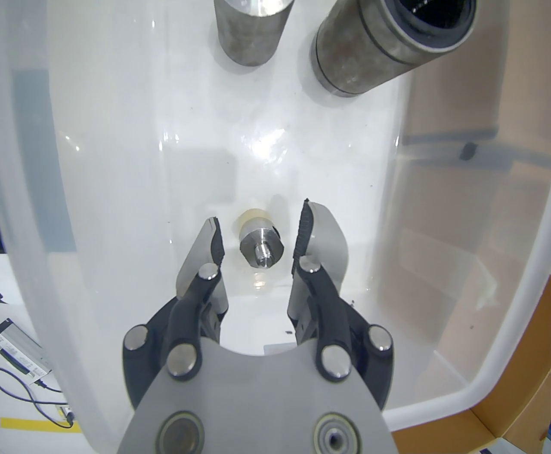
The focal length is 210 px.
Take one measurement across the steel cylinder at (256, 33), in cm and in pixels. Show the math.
Actual size ≈ 3.2 cm
Edges: (218, 33), (282, 33)
Size in pixels = 282 − 218 = 64 px
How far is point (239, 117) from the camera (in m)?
0.136
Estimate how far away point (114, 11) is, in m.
0.107
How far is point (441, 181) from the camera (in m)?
0.118
